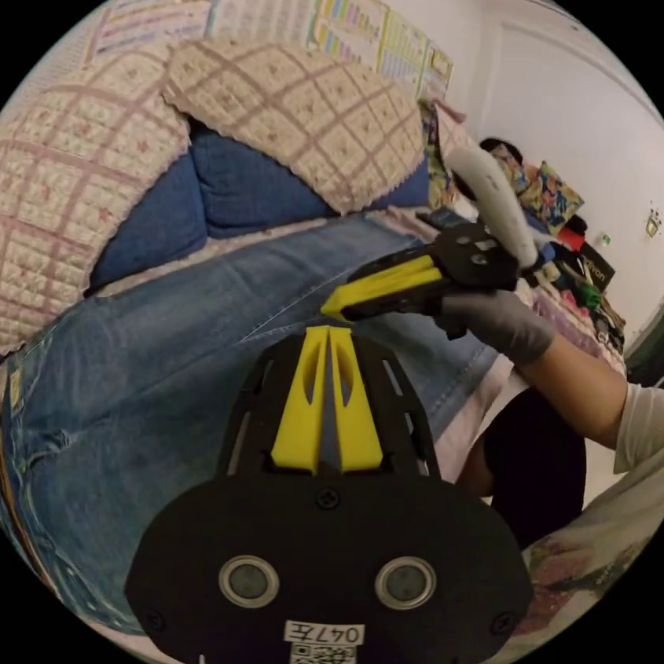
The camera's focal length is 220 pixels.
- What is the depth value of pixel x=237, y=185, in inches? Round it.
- The z-distance from the camera to pixel x=237, y=185 is 21 inches.
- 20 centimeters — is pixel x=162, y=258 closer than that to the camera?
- no
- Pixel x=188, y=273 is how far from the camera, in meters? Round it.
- The camera is separated from pixel x=188, y=273 by 0.47 meters.
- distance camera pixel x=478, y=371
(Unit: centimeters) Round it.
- Pixel x=478, y=371 sits 43 centimeters from the camera.
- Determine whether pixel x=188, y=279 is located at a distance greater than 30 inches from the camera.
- no
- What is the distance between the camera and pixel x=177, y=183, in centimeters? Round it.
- From the lens, pixel x=177, y=183 is about 42 centimeters away.
